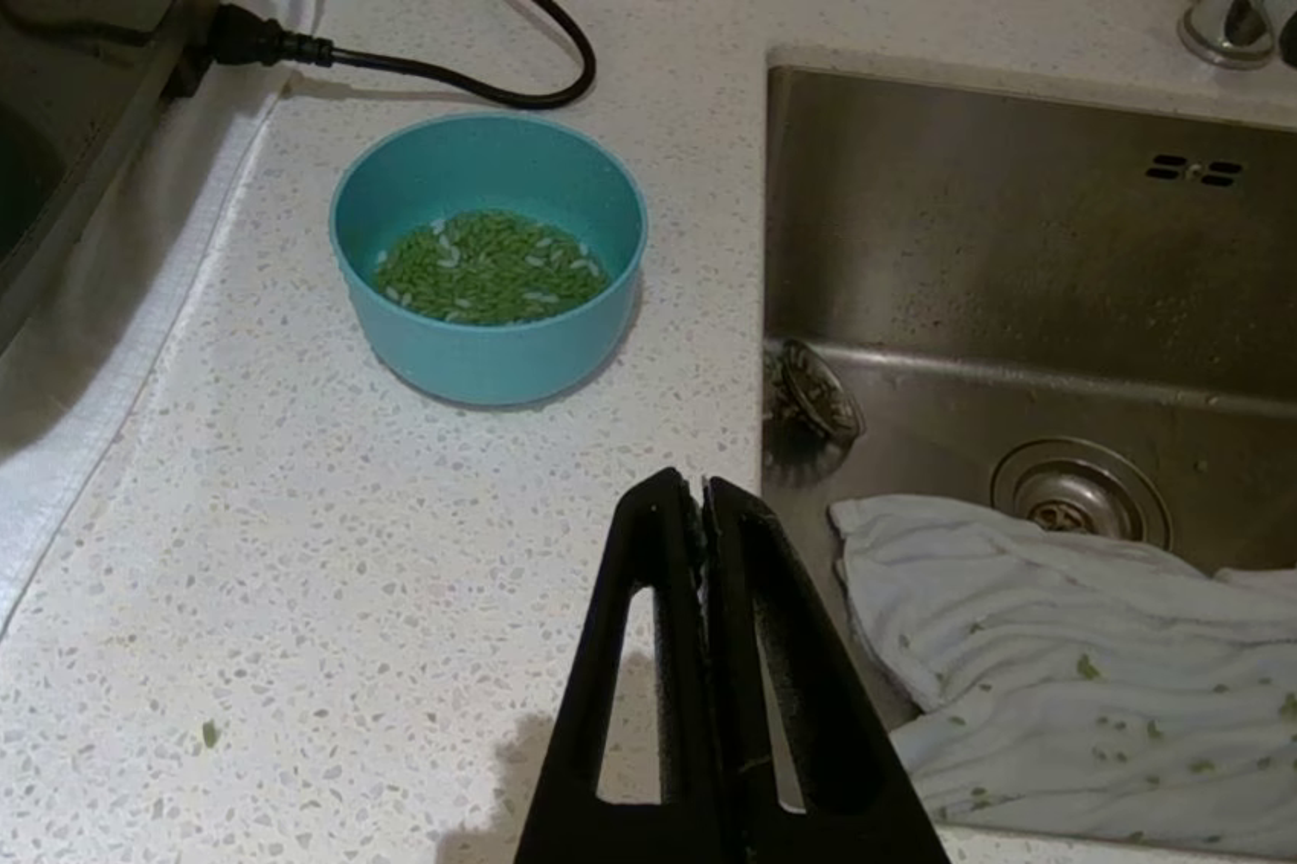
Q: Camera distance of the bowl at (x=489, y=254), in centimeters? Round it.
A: I'd estimate 38 cm.
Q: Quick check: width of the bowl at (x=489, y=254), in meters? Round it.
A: Best guess: 0.11 m.
